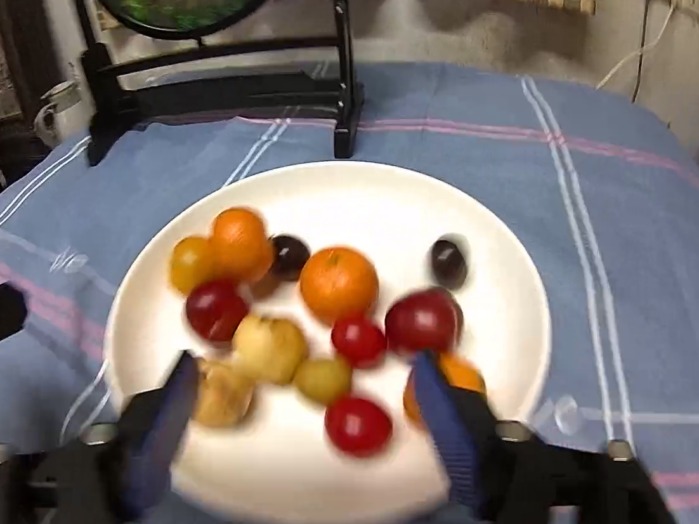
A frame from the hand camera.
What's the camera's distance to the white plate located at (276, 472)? Looks like 165 millimeters.
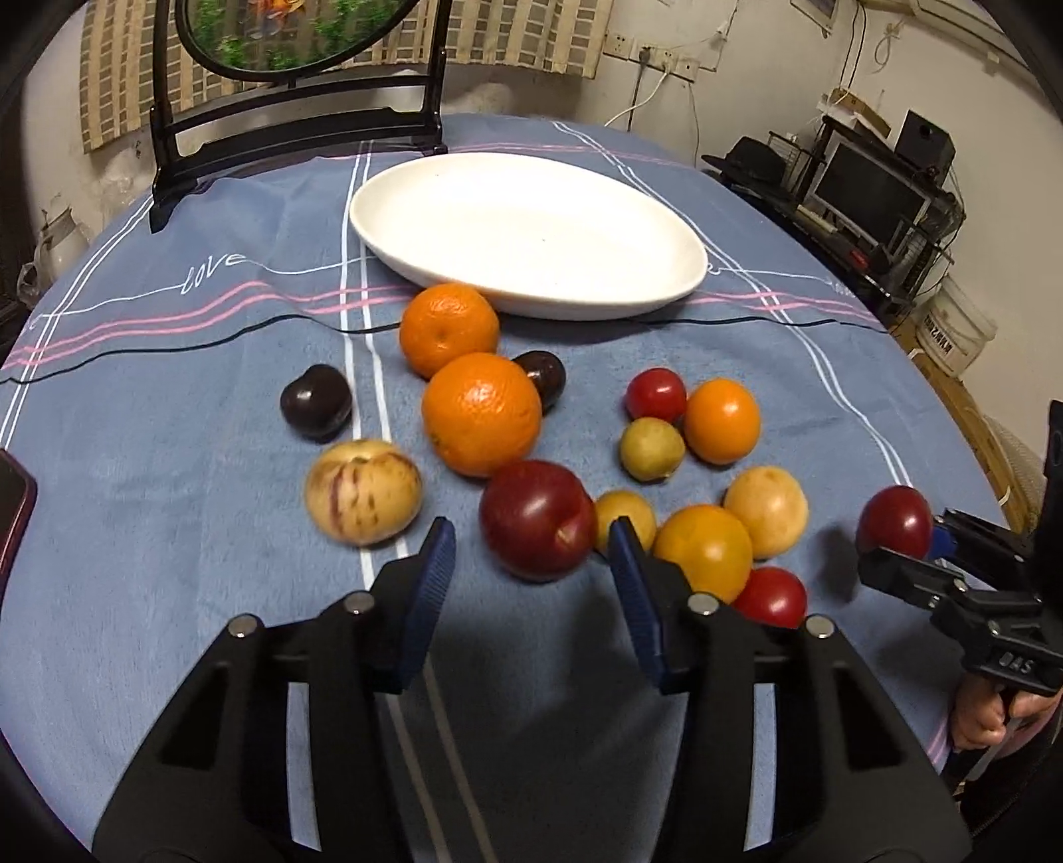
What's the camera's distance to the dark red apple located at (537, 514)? Looks like 117 millimeters.
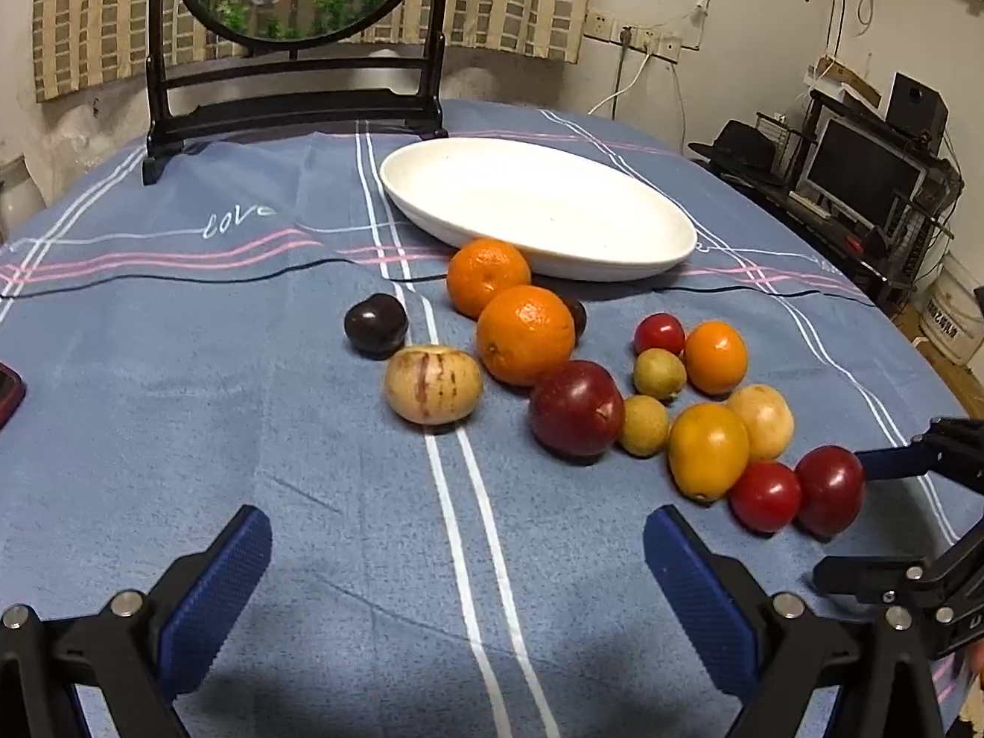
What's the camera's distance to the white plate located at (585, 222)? Looks like 355 millimeters.
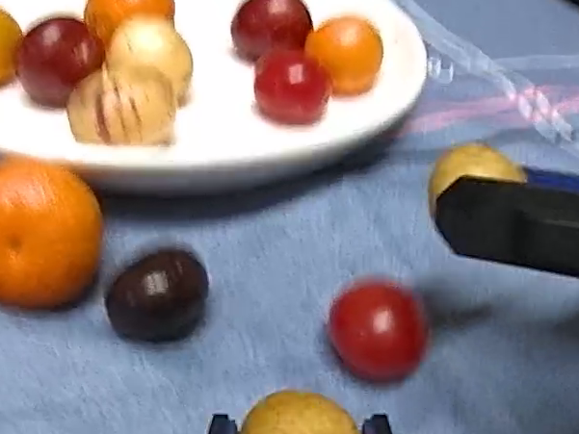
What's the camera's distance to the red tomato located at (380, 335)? Looks like 163 millimeters.
